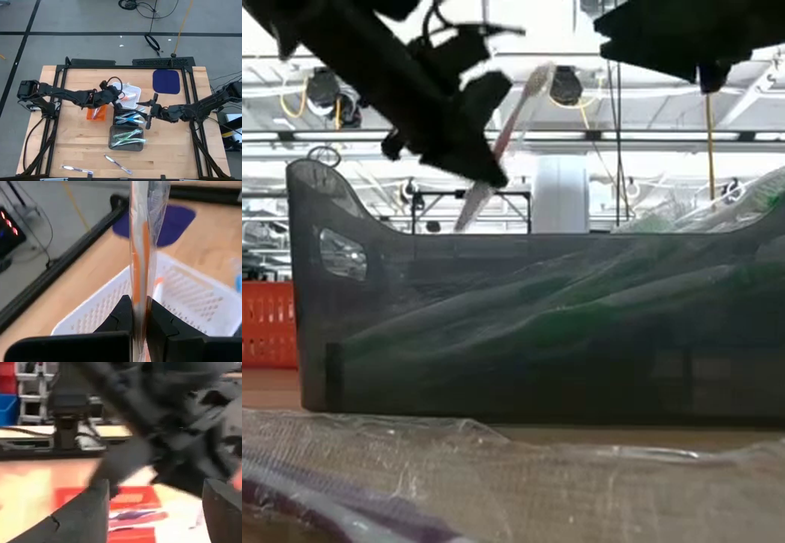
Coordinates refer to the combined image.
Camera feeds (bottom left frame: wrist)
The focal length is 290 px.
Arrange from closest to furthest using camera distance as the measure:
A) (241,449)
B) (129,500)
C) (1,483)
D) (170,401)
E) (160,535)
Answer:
(170,401) → (160,535) → (129,500) → (1,483) → (241,449)

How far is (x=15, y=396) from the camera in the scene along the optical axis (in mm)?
2213

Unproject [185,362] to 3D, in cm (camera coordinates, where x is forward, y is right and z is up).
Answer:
(20.5, 4.6, 6.4)

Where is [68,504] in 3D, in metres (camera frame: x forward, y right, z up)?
(0.082, -0.014, -0.014)

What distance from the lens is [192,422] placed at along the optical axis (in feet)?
0.77

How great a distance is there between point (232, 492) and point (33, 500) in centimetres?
44.5

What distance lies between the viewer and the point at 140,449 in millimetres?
195

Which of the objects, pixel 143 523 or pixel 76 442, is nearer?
pixel 143 523

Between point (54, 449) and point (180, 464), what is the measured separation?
1.443 feet

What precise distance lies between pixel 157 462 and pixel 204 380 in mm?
71

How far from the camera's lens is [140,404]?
233 millimetres

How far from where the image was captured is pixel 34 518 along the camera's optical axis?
17.84 inches

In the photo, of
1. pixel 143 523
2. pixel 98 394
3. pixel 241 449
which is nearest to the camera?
pixel 98 394

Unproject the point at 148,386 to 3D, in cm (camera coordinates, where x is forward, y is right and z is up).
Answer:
(23.4, 2.2, 5.3)

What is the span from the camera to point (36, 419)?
2178 millimetres

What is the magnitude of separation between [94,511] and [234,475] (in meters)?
0.19

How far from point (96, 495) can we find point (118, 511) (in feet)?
1.07

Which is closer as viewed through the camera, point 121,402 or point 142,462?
point 142,462

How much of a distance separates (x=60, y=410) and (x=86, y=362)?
1.117 feet

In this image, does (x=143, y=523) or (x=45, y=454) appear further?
(x=45, y=454)

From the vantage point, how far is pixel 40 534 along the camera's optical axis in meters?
0.07

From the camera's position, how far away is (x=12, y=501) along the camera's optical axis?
18.95 inches

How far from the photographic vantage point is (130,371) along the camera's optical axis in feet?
0.77
